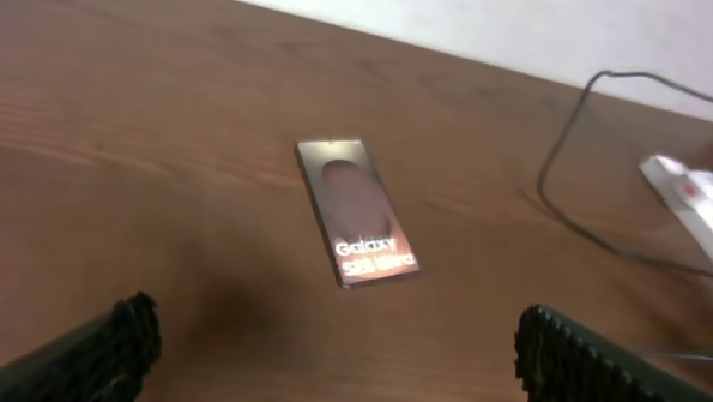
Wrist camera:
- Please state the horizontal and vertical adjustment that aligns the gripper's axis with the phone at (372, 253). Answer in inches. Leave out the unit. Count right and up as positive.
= 1, -5
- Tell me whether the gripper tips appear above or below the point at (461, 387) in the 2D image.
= above
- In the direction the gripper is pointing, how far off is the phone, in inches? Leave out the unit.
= 8
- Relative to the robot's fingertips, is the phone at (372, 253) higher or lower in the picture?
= higher
